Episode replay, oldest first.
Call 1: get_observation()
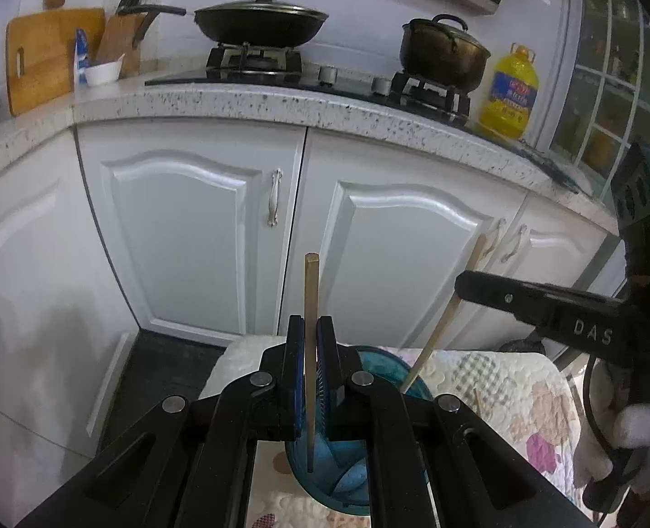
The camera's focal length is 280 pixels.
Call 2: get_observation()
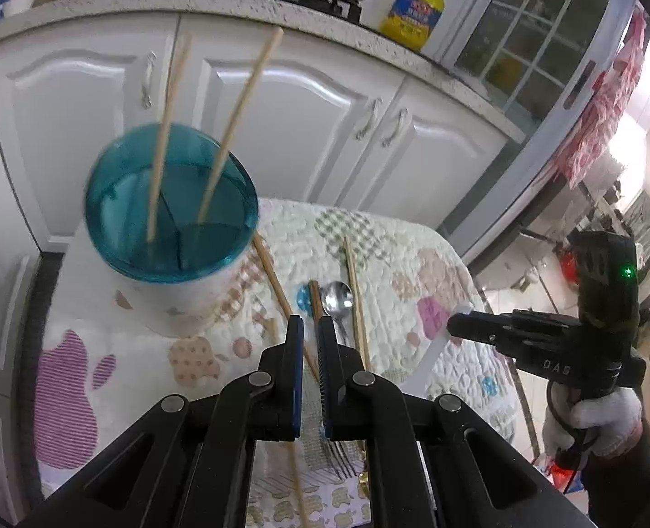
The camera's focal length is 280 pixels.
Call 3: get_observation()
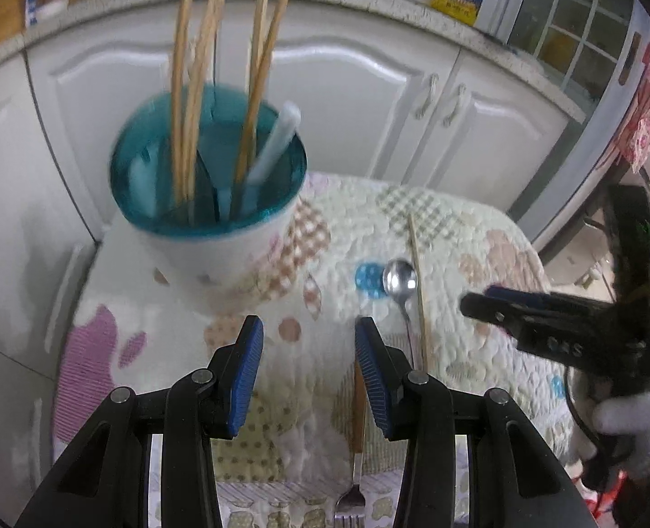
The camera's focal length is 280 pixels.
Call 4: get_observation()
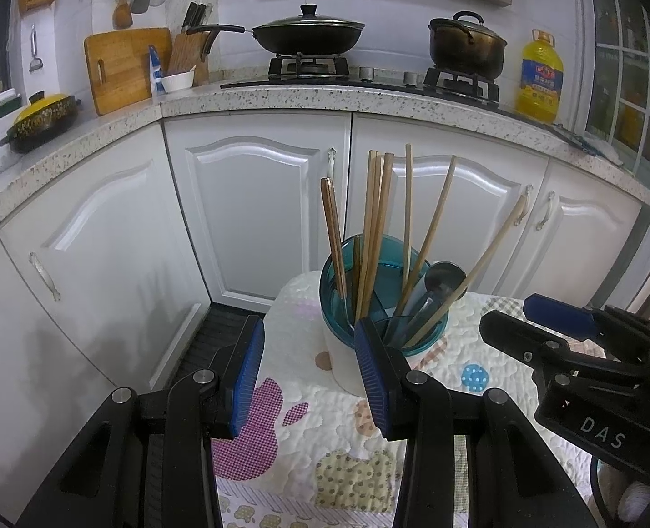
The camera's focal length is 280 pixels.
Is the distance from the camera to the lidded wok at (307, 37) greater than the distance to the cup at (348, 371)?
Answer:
Yes.
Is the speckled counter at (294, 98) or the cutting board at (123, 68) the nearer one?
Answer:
Looks like the speckled counter.
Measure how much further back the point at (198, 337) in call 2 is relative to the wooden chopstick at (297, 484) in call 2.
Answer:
Roughly 47 millimeters farther from the camera.
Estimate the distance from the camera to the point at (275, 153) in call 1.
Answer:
Roughly 401 millimeters.
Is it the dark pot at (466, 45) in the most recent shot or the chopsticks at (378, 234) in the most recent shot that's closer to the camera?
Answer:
The closer one is the chopsticks.
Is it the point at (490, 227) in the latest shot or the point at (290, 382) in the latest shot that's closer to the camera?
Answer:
The point at (290, 382) in the latest shot, by the look of it.
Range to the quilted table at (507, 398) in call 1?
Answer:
Maybe 323 millimeters.
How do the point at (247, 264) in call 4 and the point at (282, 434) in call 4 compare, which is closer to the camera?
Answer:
It looks like the point at (282, 434) in call 4 is nearer.
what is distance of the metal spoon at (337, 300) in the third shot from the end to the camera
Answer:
Somewhere near 294 millimeters.
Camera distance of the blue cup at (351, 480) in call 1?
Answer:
The camera is 161 millimeters from the blue cup at (351, 480) in call 1.
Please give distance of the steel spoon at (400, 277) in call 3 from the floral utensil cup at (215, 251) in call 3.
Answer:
My estimate is 175 millimeters.
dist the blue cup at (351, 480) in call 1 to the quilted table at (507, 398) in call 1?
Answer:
It's about 309 millimeters.
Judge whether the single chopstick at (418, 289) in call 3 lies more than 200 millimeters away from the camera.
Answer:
Yes.
